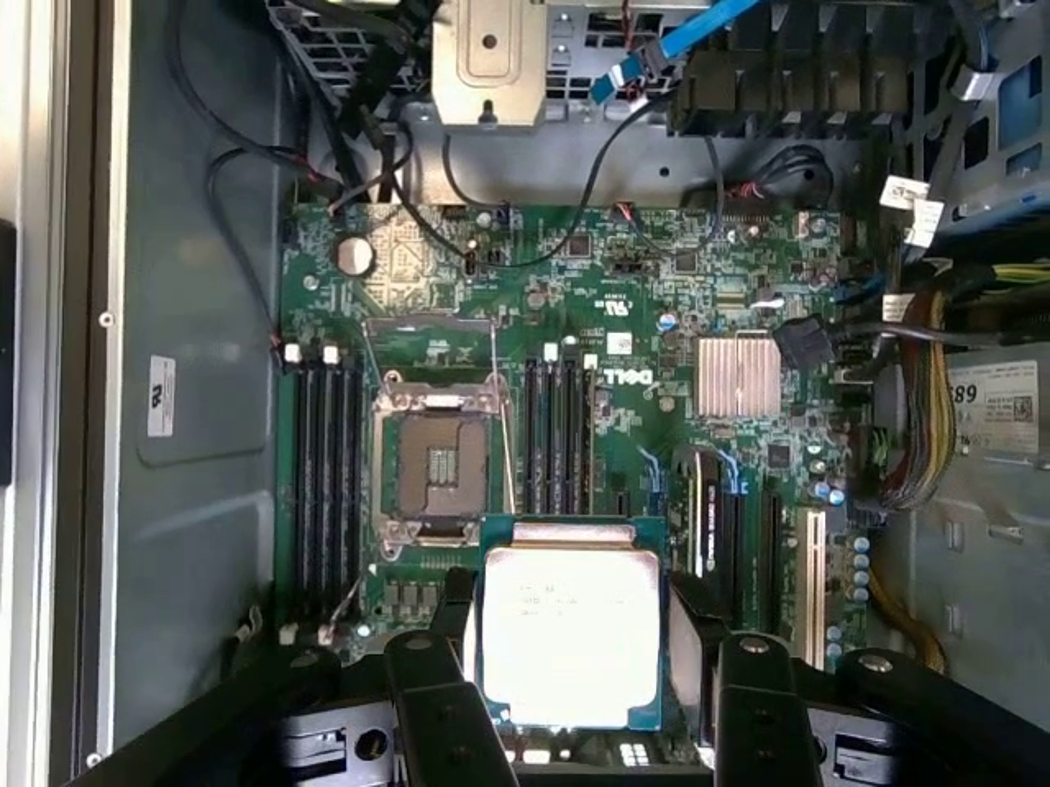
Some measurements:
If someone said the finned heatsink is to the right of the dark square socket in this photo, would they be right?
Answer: yes
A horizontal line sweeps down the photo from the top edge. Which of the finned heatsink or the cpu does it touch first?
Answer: the finned heatsink
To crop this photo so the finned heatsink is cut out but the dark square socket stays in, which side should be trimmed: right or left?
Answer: right
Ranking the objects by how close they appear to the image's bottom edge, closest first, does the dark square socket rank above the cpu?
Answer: no
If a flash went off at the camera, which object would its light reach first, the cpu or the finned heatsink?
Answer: the cpu
